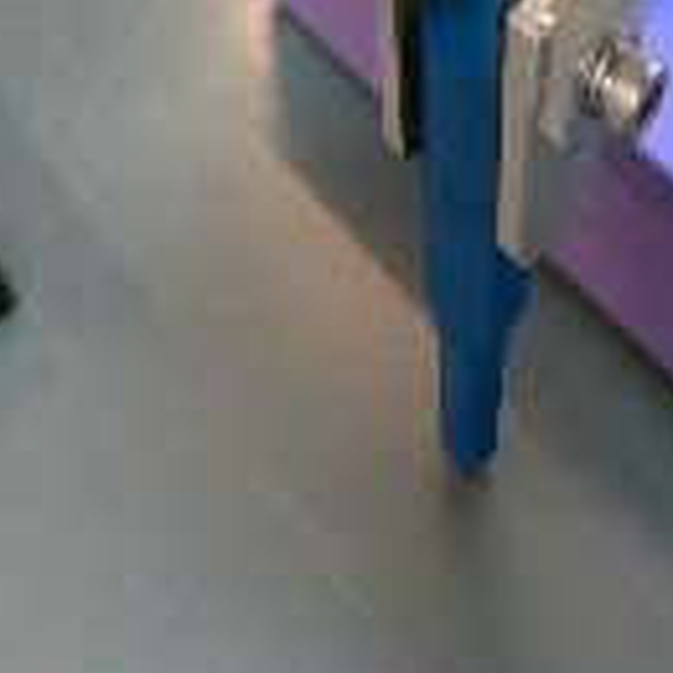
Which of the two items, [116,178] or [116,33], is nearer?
[116,178]

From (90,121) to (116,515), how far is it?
0.372 ft

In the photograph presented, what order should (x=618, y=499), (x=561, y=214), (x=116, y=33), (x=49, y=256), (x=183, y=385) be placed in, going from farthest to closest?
(x=116, y=33), (x=49, y=256), (x=183, y=385), (x=618, y=499), (x=561, y=214)

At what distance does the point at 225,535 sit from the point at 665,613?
0.112 meters

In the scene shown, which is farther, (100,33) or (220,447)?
(100,33)

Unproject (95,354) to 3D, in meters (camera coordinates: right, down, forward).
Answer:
(-0.068, 0.004, 0.241)

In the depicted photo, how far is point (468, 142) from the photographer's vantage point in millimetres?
141

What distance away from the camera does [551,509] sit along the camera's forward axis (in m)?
0.207

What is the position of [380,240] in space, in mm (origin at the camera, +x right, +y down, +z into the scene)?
(14, -22, 251)

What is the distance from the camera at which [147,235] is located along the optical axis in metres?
0.259

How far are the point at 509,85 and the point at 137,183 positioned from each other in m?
0.174

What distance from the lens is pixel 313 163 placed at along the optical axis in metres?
0.267

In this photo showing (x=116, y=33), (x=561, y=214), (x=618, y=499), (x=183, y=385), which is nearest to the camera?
(x=561, y=214)

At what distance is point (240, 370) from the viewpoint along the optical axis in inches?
9.23

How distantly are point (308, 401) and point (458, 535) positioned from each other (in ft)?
0.167

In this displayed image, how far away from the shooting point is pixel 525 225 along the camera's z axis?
0.444ft

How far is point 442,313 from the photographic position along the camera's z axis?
17.5cm

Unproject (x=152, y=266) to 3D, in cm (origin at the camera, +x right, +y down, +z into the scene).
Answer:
(-5.5, -1.6, 25.4)

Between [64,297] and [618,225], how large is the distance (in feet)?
0.528

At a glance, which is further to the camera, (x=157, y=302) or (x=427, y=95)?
(x=157, y=302)

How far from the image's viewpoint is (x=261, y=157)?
26.9cm

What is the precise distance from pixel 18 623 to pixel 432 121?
0.459ft

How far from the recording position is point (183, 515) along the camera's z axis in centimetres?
21.6
